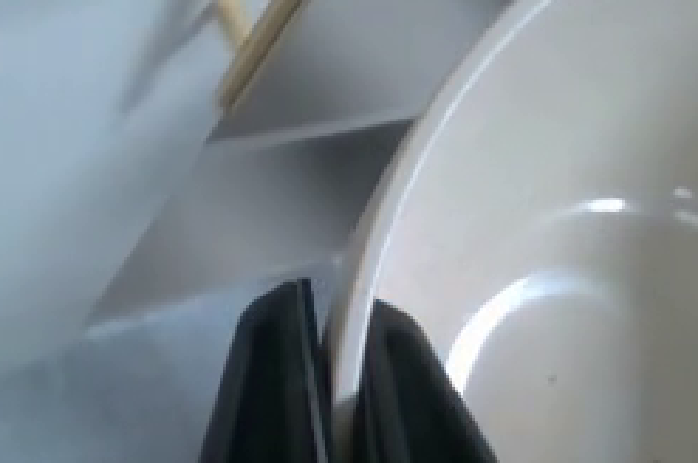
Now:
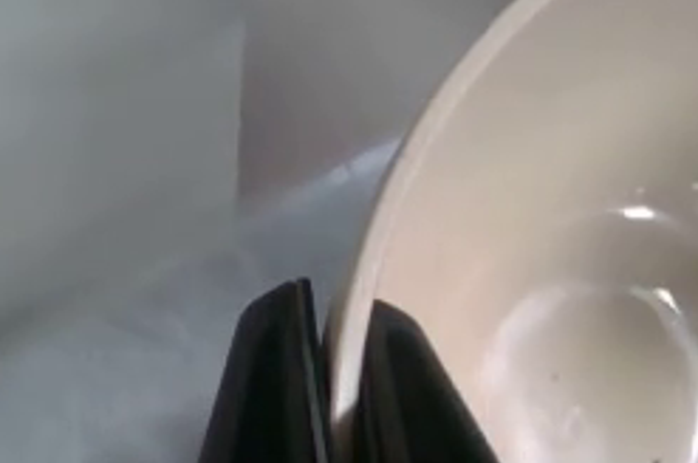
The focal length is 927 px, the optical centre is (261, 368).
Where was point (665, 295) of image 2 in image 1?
hidden
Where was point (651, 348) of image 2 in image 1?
hidden
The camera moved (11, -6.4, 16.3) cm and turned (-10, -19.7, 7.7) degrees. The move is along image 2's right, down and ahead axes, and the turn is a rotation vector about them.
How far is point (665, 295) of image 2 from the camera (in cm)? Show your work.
Same point in image 1: hidden, so can't triangulate
Depth by eye ≈ 17.3 cm
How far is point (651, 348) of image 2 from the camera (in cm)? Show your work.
Same point in image 1: hidden, so can't triangulate
Depth by eye ≈ 17.4 cm
